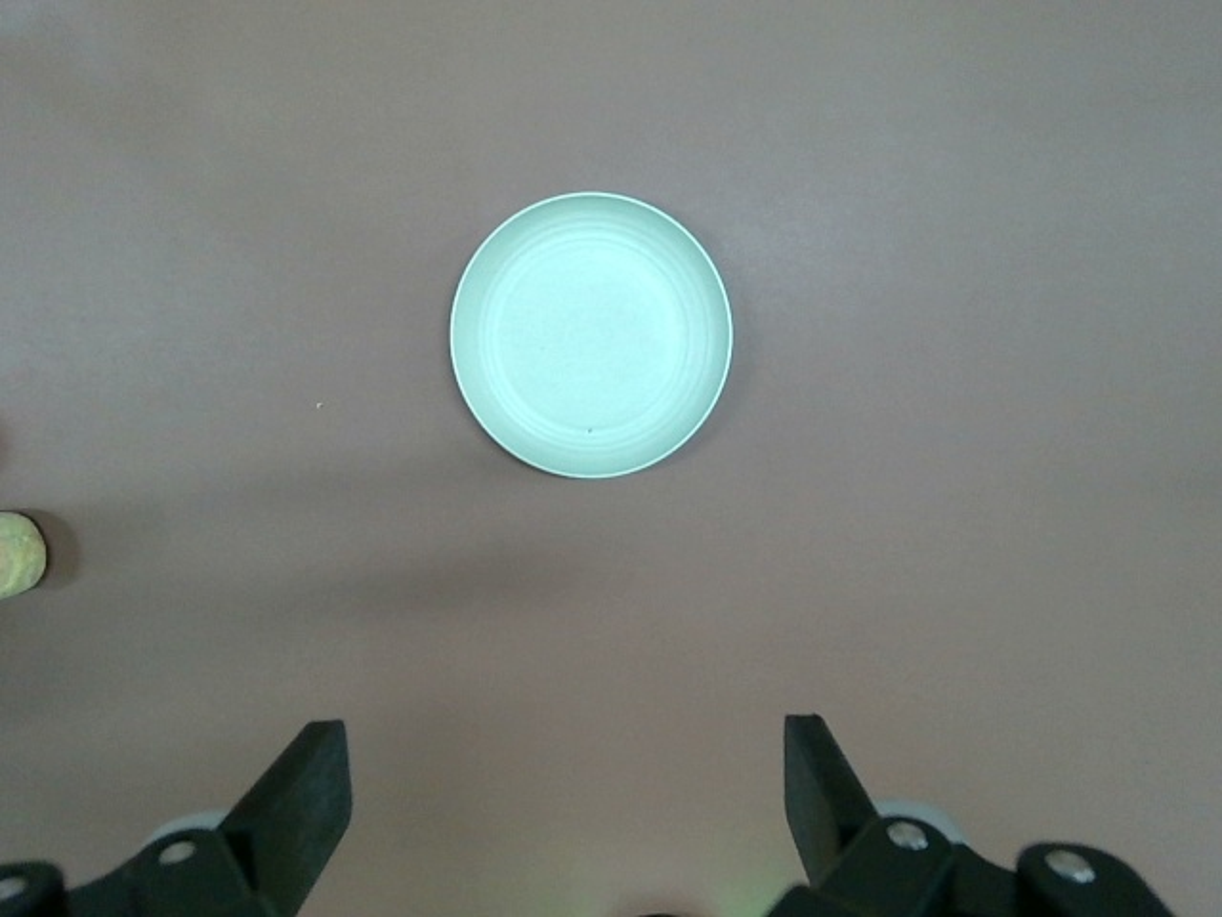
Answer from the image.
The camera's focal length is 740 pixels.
the green plate depth from viewpoint = 60.5 centimeters
the green plate span across = 22.6 centimeters
